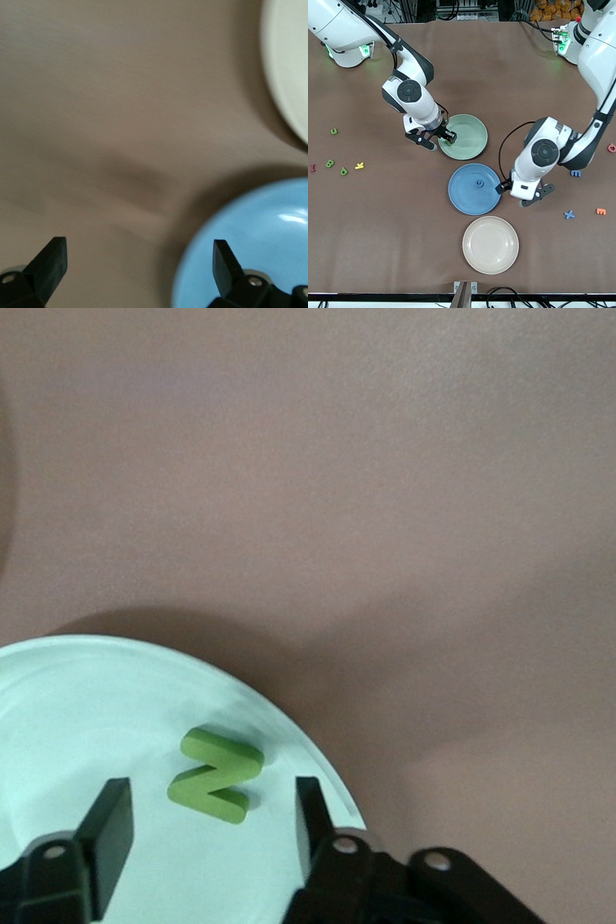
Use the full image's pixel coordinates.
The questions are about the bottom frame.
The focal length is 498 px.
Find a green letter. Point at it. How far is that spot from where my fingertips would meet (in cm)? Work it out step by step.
Where the fingertips would meet: pixel (212, 798), depth ≈ 16.4 cm
Green letter: pixel (215, 774), depth ≈ 19.0 cm
Forward = object depth − fingertip depth = 19.0 − 16.4 = 2.6 cm
Right of the fingertips ≈ -0.1 cm
Down from the fingertips ≈ 0.0 cm
Total distance = √(forward² + right² + down²) = √(2.6² + (-0.1)² + 0.0²) = 2.6 cm
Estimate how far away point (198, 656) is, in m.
0.19
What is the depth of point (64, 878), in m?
0.10
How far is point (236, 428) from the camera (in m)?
0.17
